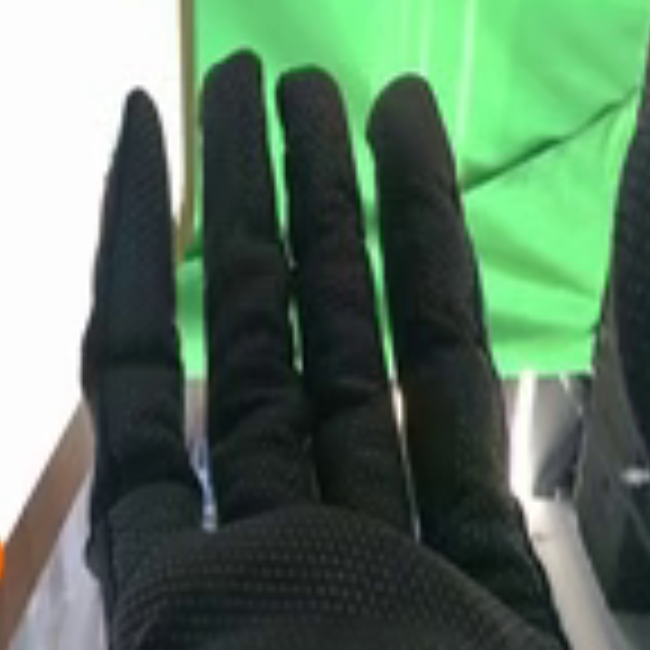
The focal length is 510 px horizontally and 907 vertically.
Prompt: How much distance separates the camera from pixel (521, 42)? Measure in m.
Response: 1.379 m

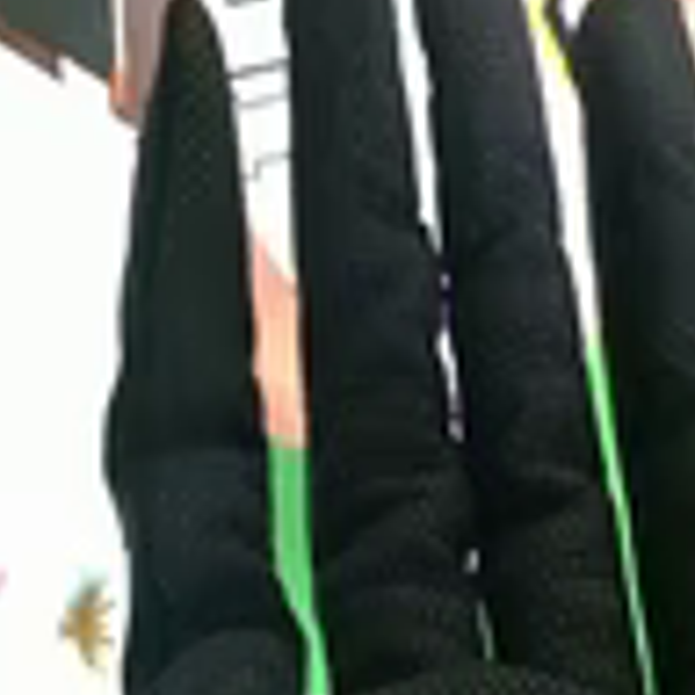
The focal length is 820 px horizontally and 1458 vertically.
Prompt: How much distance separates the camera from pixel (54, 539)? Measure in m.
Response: 0.355 m

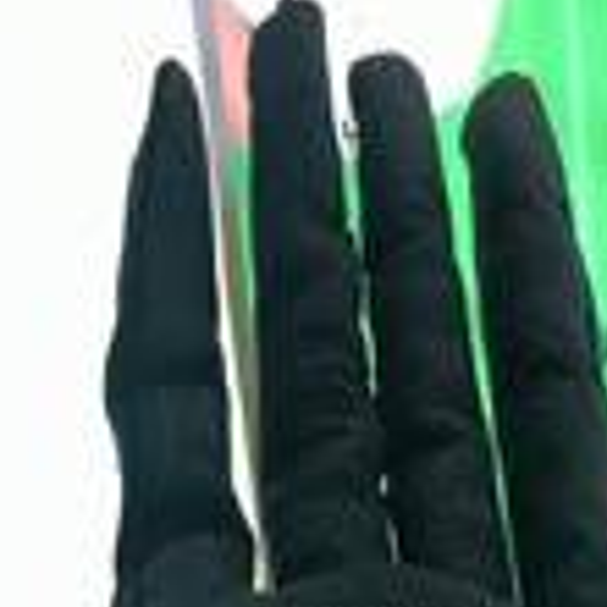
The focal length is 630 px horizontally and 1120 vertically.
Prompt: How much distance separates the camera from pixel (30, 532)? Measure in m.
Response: 0.247 m

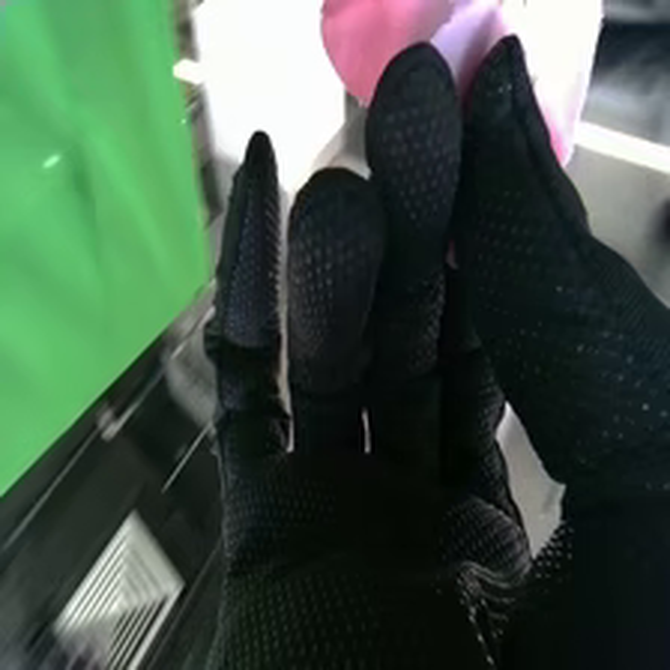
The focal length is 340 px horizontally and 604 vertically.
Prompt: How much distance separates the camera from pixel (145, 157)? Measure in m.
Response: 1.307 m

